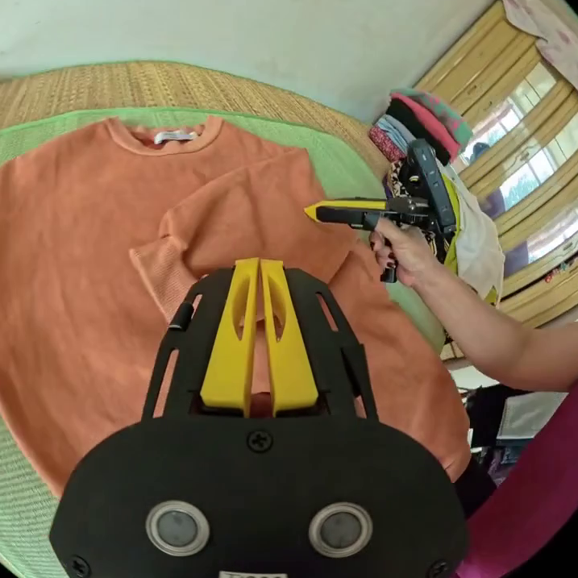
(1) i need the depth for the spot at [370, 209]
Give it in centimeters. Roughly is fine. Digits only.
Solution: 27
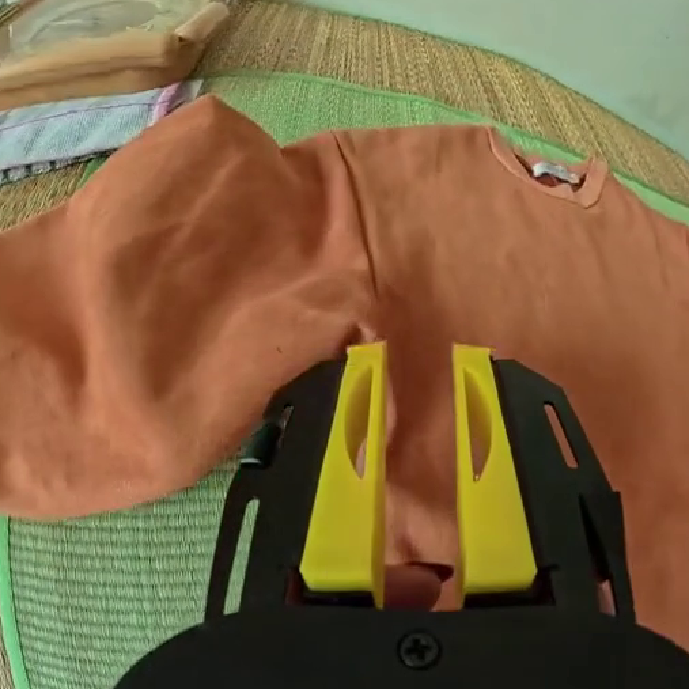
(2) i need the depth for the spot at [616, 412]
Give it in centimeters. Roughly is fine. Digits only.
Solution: 27
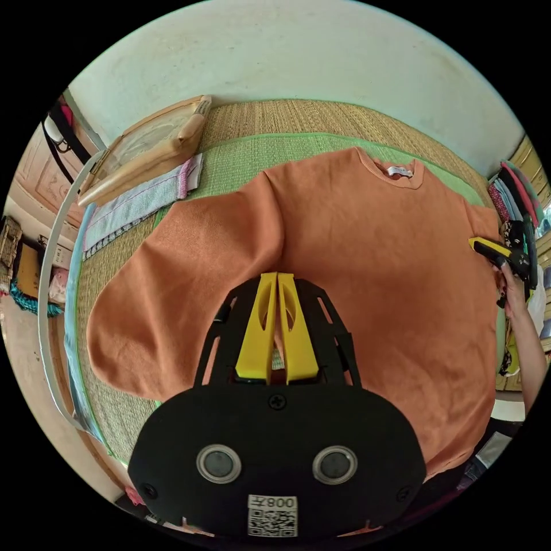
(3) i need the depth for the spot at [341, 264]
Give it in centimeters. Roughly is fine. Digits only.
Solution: 20
